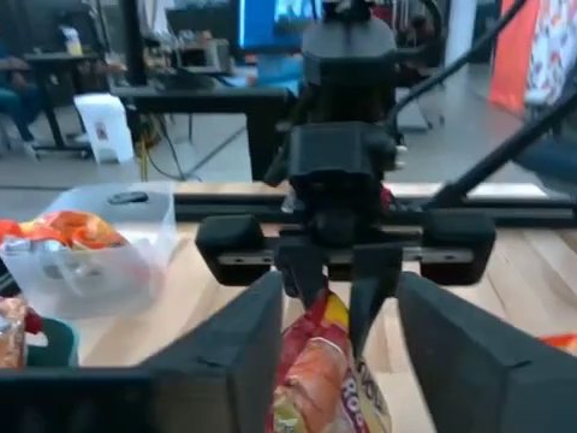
Query: How far into the scene is the spot at pixel column 362, row 137, counting from the camera, in centimeters? Roughly is fine. Answer in a sentence.
Result: The spot at pixel column 362, row 137 is at a depth of 22cm.
Query: How far into the scene is the spot at pixel column 468, row 298, counting from the camera, in centimeters? Roughly is fine. Answer in a sentence.
Result: The spot at pixel column 468, row 298 is at a depth of 41cm.
Query: How far into the scene is the spot at pixel column 357, row 327, counting from the camera, in centimeters? Roughly is fine. Answer in a sentence.
Result: The spot at pixel column 357, row 327 is at a depth of 22cm.
Query: How far into the scene is the spot at pixel column 325, row 290, counting from the camera, in centimeters? Roughly is fine. Answer in a sentence.
Result: The spot at pixel column 325, row 290 is at a depth of 23cm.
Query: How far into the scene is the spot at pixel column 245, row 279, counting from the camera, in centimeters? Roughly is fine. Answer in a sentence.
Result: The spot at pixel column 245, row 279 is at a depth of 29cm.
Query: How far into the scene is the spot at pixel column 105, row 270, counting from the camera, in centimeters? Roughly is fine. Answer in a sentence.
Result: The spot at pixel column 105, row 270 is at a depth of 39cm.
Query: How much distance separates the camera from the spot at pixel column 132, row 94, in centimeters? Roughly is fine. Answer in a sentence.
Result: Measured from the camera, the spot at pixel column 132, row 94 is 99cm away.
